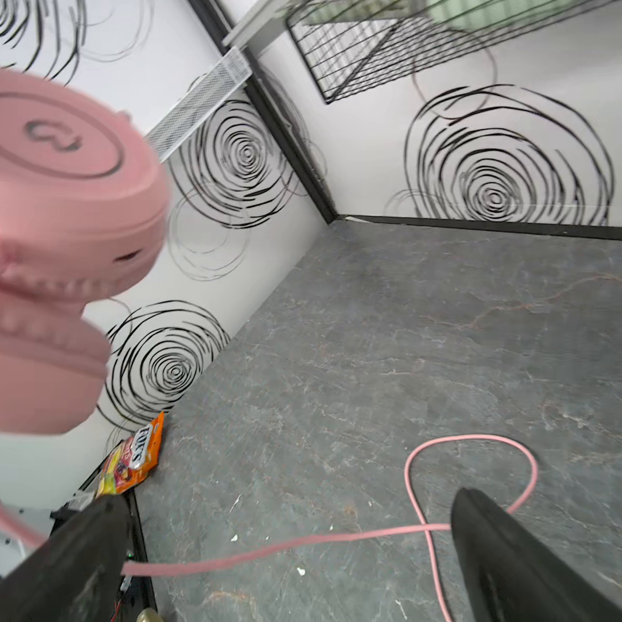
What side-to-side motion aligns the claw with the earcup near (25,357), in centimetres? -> Roughly 10.1 cm to the left.
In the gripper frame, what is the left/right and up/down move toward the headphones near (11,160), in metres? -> Move the gripper 0.102 m to the left and 0.076 m up.
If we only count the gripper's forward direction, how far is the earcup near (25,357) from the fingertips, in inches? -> Looks like 2.1 in.
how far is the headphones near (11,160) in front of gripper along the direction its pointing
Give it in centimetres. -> Something like 8.0 cm.
